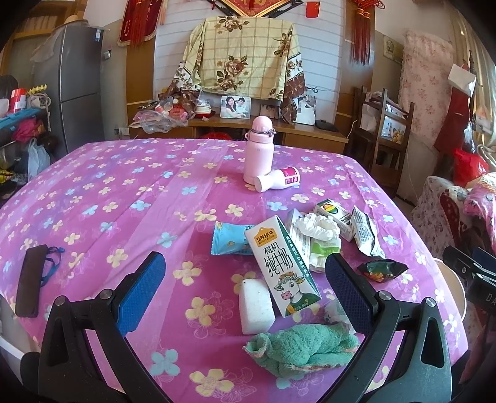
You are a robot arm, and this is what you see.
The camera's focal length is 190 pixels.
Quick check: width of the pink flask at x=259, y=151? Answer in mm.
67 mm.
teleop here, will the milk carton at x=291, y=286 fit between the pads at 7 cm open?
Yes.
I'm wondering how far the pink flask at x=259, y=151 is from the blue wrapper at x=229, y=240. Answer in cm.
23 cm.
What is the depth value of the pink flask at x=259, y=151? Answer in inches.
17 in.
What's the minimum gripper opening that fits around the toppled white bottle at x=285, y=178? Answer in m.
0.05 m.
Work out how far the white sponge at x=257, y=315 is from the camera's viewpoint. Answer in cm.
17 cm.
